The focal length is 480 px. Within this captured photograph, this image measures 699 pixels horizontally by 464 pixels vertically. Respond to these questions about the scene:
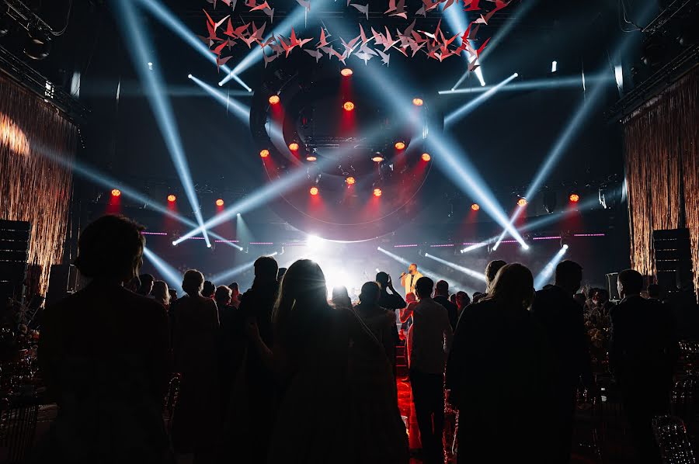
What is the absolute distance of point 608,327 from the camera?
4.86m

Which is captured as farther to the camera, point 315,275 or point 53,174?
point 53,174

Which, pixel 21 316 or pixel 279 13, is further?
pixel 279 13

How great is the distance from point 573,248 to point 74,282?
11.1m

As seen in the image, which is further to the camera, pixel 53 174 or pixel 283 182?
pixel 283 182

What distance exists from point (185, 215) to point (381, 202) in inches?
199

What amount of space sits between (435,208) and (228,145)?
6192 mm

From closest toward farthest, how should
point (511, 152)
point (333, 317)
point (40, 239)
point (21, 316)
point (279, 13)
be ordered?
point (333, 317) < point (21, 316) < point (40, 239) < point (279, 13) < point (511, 152)

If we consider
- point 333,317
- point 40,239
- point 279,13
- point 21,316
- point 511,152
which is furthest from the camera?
point 511,152

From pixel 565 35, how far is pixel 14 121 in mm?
12334

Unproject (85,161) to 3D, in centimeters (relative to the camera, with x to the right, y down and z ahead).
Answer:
(-585, -156, 1064)

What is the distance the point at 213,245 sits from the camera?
13.2 meters

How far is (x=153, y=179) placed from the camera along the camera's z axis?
11.9 m

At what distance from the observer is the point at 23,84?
832 centimetres

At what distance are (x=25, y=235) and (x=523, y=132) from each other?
1187 centimetres

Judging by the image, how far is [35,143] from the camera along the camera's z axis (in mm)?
8867

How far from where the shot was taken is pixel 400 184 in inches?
489

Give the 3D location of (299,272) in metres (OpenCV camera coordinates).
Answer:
(-0.22, 0.18, 2.08)

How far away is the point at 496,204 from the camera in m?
12.8

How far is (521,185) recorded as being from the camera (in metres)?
12.7

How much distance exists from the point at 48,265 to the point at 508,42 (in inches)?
463

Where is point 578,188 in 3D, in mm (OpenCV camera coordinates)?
(5392, -1016, 11336)

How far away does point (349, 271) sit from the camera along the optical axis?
15047 millimetres
